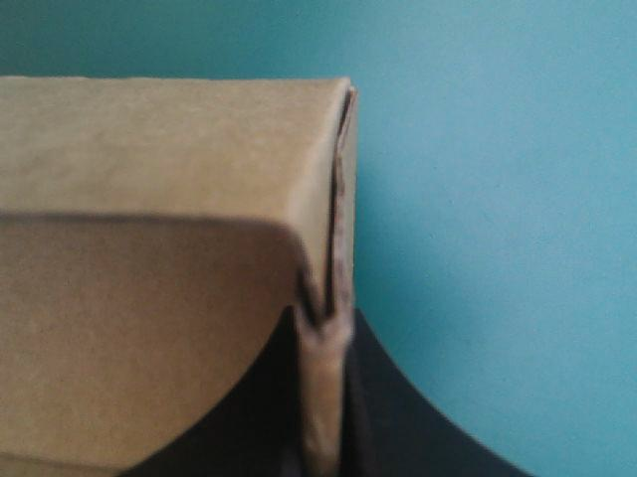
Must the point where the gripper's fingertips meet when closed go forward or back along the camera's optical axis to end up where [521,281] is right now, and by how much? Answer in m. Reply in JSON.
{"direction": "forward", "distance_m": 0.075}

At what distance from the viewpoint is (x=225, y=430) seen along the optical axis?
70 millimetres

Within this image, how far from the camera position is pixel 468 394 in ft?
0.66

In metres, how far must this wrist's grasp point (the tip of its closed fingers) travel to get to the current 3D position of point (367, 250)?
0.09

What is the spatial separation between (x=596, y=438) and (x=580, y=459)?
0.035 feet

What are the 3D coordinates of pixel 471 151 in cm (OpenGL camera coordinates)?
(6.2, 2.6, -19.8)

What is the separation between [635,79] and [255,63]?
149 millimetres

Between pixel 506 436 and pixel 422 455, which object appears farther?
pixel 506 436

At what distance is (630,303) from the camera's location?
0.19 metres

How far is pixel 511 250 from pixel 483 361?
4.6 centimetres

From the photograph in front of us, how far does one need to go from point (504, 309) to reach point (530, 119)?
76 millimetres

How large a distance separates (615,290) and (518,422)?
6.5 cm

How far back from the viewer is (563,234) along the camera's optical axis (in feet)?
0.64

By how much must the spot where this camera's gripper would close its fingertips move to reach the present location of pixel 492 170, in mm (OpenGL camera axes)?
(68, 50, -75)

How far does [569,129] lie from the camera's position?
19.3 centimetres

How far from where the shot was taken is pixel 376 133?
0.20 meters

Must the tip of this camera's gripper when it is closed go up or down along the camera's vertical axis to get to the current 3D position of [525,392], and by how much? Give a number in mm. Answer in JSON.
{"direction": "down", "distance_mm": 39}

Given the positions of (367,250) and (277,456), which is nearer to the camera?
(277,456)

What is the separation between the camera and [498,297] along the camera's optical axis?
7.81 inches

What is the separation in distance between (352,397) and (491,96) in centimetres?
15.2

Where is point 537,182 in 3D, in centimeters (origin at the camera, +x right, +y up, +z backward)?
(8.7, 1.3, -19.5)

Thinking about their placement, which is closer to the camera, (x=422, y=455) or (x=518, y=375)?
(x=422, y=455)

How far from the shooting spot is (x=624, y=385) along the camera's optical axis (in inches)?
7.63

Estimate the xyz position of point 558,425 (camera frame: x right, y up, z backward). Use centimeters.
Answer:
(9.6, -8.4, -19.7)

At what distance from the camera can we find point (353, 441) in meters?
0.07
